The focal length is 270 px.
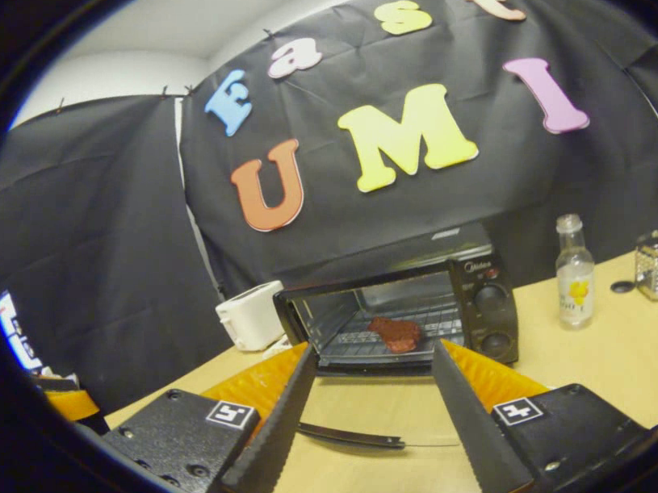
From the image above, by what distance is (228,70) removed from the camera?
899 millimetres

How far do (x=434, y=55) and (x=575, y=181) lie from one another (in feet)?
1.991

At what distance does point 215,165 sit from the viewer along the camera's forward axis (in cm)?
97.6

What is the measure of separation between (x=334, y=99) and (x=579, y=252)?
809 mm

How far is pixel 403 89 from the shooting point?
624 millimetres

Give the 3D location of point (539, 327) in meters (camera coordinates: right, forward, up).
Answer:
(0.350, 0.314, -0.161)

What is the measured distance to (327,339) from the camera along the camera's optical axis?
0.448 m

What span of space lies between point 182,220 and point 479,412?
1161 mm

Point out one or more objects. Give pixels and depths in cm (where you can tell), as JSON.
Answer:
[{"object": "oven", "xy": [487, 316], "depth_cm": 25.7}, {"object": "meat", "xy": [396, 333]}, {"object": "wire holder", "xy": [656, 265]}, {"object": "clear bottle", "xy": [574, 273]}]

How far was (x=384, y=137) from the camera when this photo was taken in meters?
0.672

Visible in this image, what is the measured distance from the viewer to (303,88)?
2.500 ft

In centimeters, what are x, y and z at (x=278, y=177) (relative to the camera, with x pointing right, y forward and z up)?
(-17.4, 84.0, 25.9)

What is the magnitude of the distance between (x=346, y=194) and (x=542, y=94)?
0.696 m

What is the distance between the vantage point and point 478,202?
580mm

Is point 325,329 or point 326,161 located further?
point 326,161

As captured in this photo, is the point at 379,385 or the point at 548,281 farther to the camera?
the point at 548,281

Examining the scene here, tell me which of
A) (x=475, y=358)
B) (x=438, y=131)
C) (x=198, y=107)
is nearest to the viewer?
(x=475, y=358)

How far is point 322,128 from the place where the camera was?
752 mm
